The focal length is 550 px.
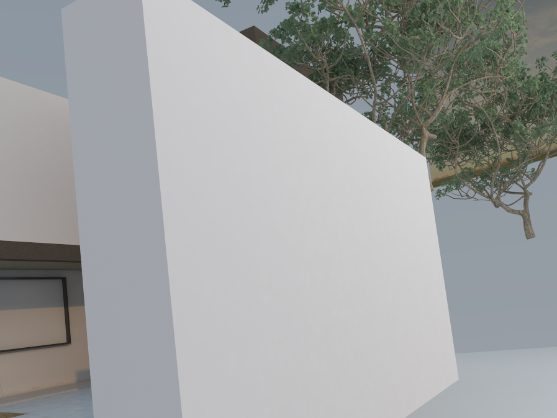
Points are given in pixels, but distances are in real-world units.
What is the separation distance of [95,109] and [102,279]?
734 mm

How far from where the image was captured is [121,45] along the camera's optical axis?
237 centimetres

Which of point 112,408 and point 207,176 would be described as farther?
point 207,176

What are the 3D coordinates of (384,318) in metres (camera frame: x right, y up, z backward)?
(0.78, -0.81, -3.99)

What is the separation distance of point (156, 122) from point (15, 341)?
28.8ft

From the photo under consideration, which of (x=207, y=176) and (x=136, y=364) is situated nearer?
(x=136, y=364)

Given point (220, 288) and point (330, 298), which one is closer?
point (220, 288)

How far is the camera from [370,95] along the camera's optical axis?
31.2 ft

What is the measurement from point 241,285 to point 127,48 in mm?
1120

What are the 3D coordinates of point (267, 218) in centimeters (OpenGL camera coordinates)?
(-5, -5, -284)

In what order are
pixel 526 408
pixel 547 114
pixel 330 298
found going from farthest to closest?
pixel 547 114 > pixel 526 408 > pixel 330 298

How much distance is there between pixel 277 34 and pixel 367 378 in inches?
246

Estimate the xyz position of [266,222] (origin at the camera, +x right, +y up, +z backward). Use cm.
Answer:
(-6, -7, -282)

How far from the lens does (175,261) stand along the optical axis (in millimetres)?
2163

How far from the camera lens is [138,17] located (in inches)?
91.8

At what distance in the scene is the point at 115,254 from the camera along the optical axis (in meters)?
2.27

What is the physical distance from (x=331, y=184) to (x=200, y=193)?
1.41 m

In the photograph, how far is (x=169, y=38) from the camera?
2.44 m

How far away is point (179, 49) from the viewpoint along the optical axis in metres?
2.48

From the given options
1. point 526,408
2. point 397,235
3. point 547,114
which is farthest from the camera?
point 547,114

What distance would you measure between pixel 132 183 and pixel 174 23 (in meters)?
0.75

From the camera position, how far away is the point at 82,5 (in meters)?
2.52

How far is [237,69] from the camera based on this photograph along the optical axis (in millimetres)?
2878
